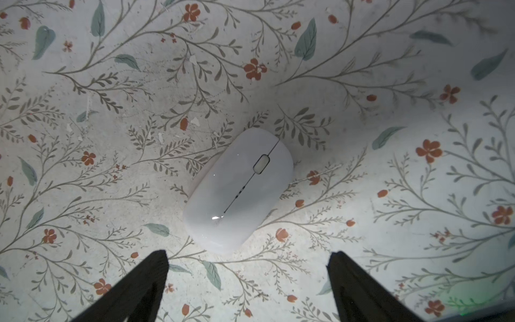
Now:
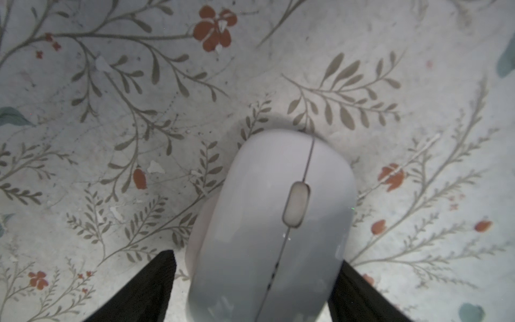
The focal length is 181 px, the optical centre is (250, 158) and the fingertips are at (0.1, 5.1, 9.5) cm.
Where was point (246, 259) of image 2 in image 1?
[229, 177]
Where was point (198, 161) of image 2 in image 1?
[220, 128]
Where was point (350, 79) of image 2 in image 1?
[308, 120]
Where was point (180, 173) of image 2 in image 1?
[207, 130]
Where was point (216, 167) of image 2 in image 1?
[228, 135]
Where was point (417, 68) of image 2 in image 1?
[338, 129]
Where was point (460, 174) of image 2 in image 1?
[345, 190]
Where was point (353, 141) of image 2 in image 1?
[300, 151]
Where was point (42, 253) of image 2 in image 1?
[101, 142]
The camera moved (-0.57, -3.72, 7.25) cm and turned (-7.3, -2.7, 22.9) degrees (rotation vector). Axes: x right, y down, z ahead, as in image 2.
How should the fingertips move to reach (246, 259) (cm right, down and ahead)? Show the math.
Same point in image 1: (229, 177)
Lens distortion: small
With the camera's turn undone = (229, 177) rotated by (7.3, 2.7, -22.9) degrees = (242, 159)
Shift in y = 159 - 259 = -100 px
Pixels from centre = 159 - 158 = 1 px
Depth = (focal length × move down - pixels from centre × move ahead) / shift = (181 × (-3.72) - 1 × 7.25) / (-100) = (-673.32 - 7.25) / (-100) = -680.57 / (-100) = 6.8 cm
Right of the camera ≈ -0.1 cm
Down from the camera ≈ 3.6 cm
From the fingertips = (right, down, depth) - fingertips = (-0.1, 3.6, 6.8) - (0.1, 5.1, 9.5) = (-0.2, -1.5, -2.7) cm
Would the fingertips close on that exact spot? no
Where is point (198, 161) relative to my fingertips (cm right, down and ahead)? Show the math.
Same point in image 1: (220, 128)
Lens distortion: small
With the camera's turn undone = (220, 128) rotated by (7.3, 2.7, -22.9) degrees = (214, 117)
Shift in y = 117 - 161 = -44 px
Pixels from centre = 117 - 158 = -41 px
Depth = (focal length × move down - pixels from centre × move ahead) / shift = (181 × (-3.72) - (-41) × 7.25) / (-44) = (-673.32 - (-297.25)) / (-44) = -376.07 / (-44) = 8.5 cm
Right of the camera = (x - centre x) × depth / focal length = (198 - 250) × 8.5 / 181 = -2.4 cm
Down from the camera = (y - centre y) × depth / focal length = (161 - 158) × 8.5 / 181 = 0.1 cm
From the fingertips = (right, down, depth) - fingertips = (-2.4, 0.1, 8.5) - (0.1, 5.1, 9.5) = (-2.5, -5.0, -1.0) cm
Would the fingertips close on that exact spot? no
